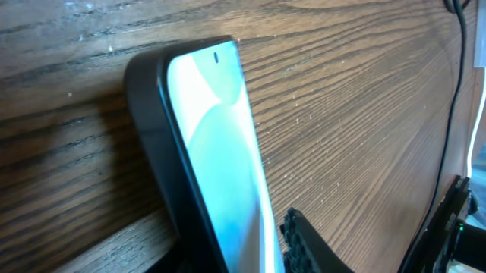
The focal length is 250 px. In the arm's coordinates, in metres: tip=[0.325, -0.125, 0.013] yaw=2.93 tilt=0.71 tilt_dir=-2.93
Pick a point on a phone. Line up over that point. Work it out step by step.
Phone: at (213, 183)
Spot straight below the gripper: (241, 224)
Gap right in the picture ~ -0.019 m
Gap up in the picture ~ 0.025 m
Picture right, in the arm's axes = (cos(yaw), sin(yaw)) = (cos(2.93), sin(2.93)) = (-0.978, 0.210)
Picture up, in the arm's axes = (-sin(yaw), cos(yaw)) = (-0.210, -0.978)
Move = gap right * picture right + gap up * picture up = -0.019 * (-0.978, 0.210) + 0.025 * (-0.210, -0.978) = (0.013, -0.028) m
New position = tip + move = (0.325, -0.125) + (0.013, -0.028) = (0.338, -0.153) m
Length of the move = sqrt(0.013**2 + (-0.028)**2) = 0.031 m
Lined up already (within 0.02 m)? 0.031 >= 0.02, so no
